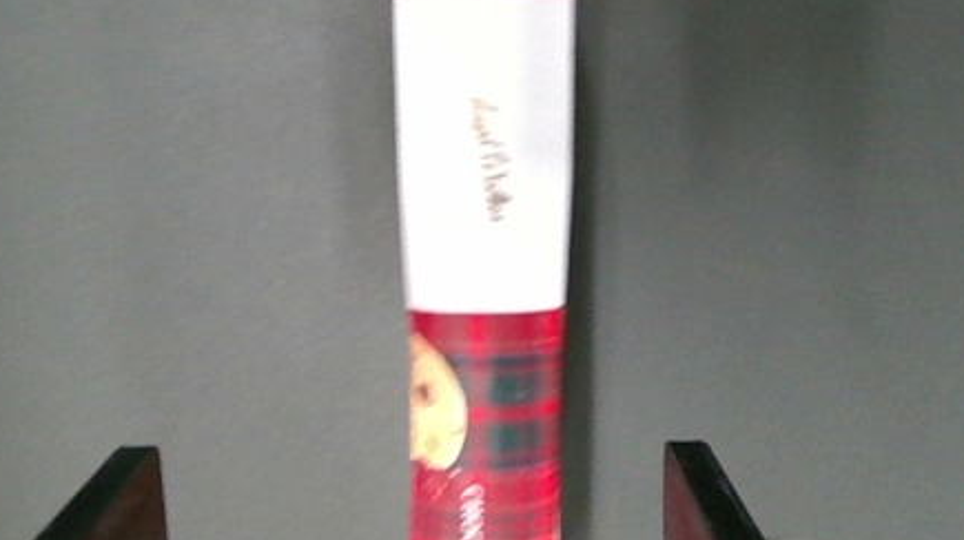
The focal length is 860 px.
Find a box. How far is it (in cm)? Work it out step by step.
Location: (486, 293)
Endpoints: (406, 296), (566, 296)
Size in pixels = 566 − 406 = 160 px
Actual size ≈ 3.8 cm
Distance = focal length × actual size / size in pixels = 860 × 3.8 / 160 = 20.4 cm
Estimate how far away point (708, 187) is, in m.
0.279
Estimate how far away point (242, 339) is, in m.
0.294
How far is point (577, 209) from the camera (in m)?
0.282
